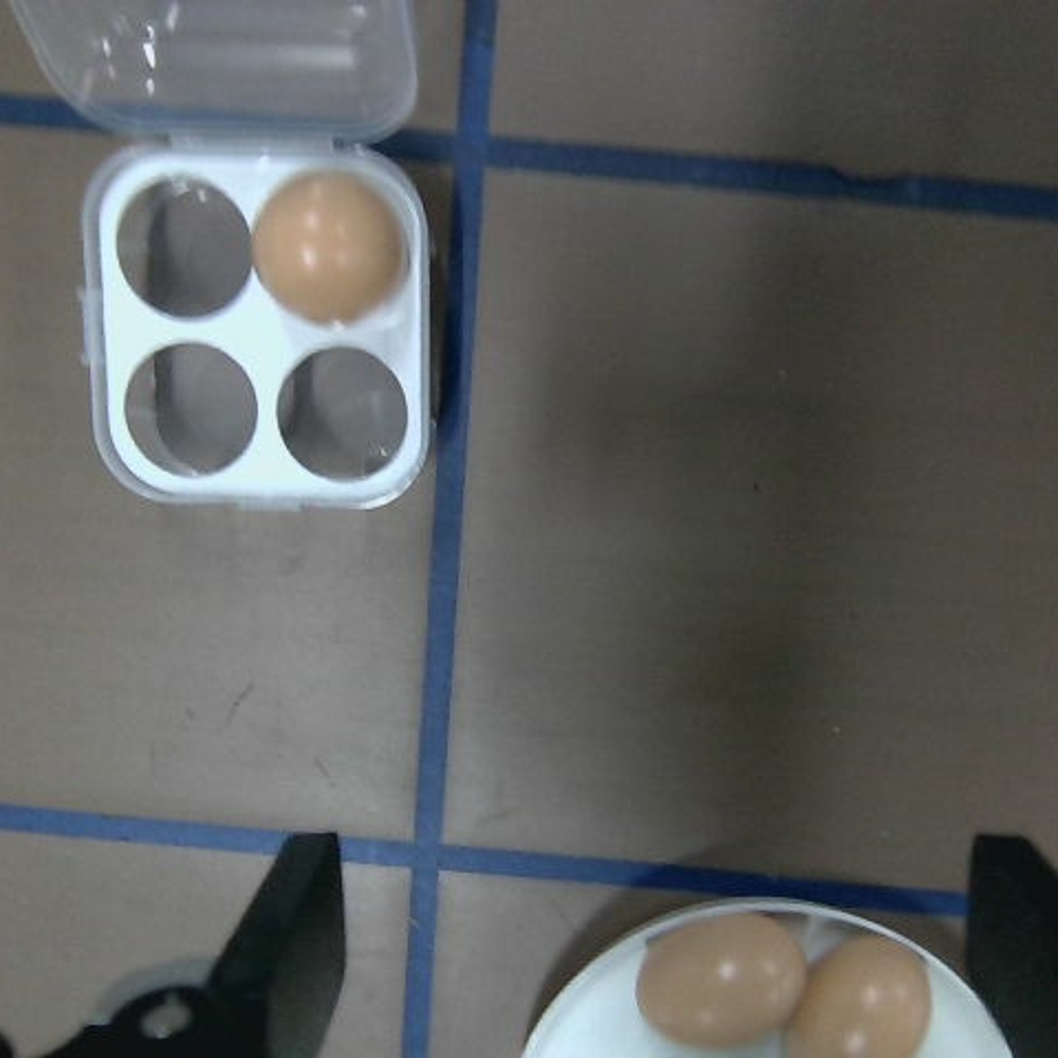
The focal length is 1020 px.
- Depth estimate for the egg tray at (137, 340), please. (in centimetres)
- around 30.8cm
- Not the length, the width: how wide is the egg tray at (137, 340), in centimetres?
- around 10.2cm
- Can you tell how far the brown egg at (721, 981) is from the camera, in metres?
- around 0.330m
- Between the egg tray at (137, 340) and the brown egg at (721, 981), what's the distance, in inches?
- around 10.7in
